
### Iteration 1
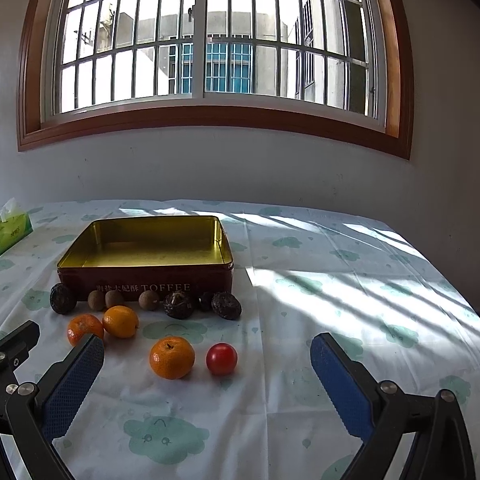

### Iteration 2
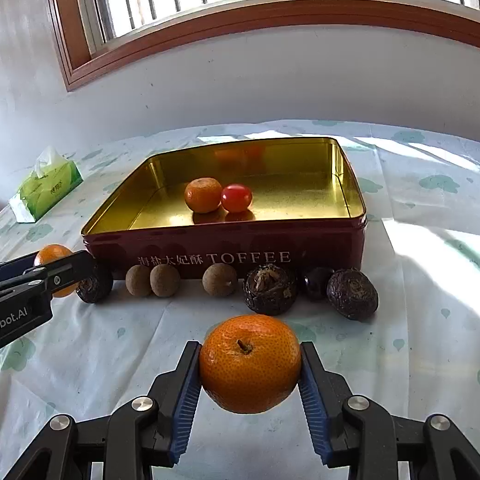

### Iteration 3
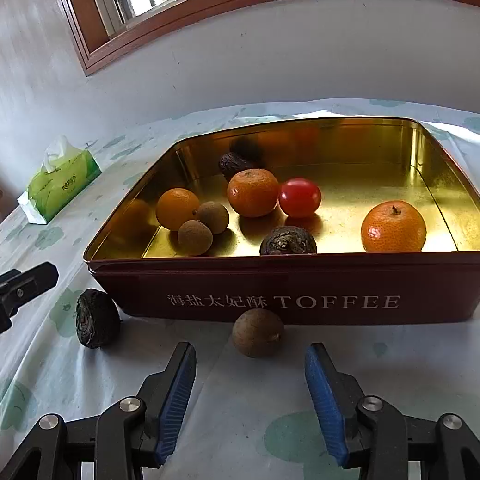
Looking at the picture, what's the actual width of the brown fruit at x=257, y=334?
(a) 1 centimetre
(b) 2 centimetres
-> (b) 2 centimetres
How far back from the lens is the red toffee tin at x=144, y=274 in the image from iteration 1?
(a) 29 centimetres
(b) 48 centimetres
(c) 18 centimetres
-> (a) 29 centimetres

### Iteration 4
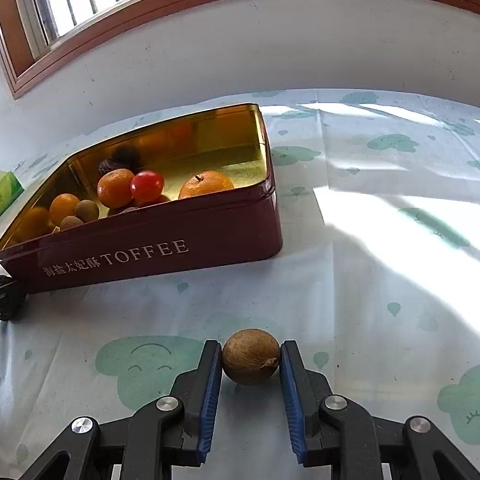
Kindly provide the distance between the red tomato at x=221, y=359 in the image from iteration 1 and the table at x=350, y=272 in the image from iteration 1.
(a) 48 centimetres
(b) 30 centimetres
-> (b) 30 centimetres
